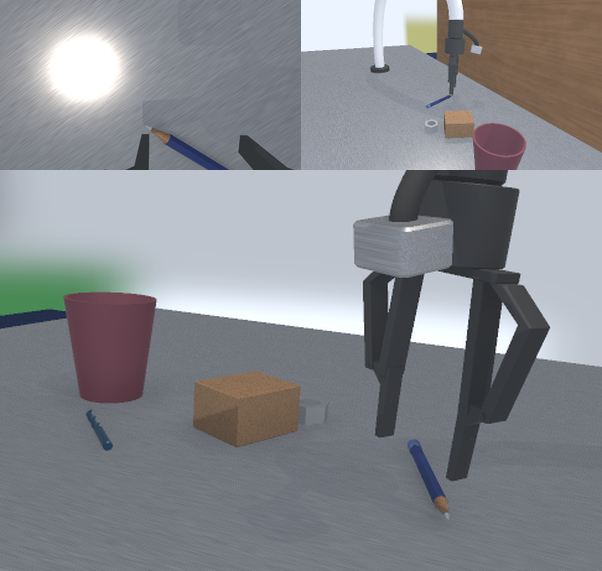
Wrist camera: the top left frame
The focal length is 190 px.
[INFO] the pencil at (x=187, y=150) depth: 16.4 centimetres
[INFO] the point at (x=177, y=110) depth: 16.7 centimetres
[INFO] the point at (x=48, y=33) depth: 14.9 centimetres
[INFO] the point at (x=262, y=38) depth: 15.9 centimetres
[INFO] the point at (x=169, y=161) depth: 17.6 centimetres
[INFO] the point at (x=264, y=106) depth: 17.1 centimetres
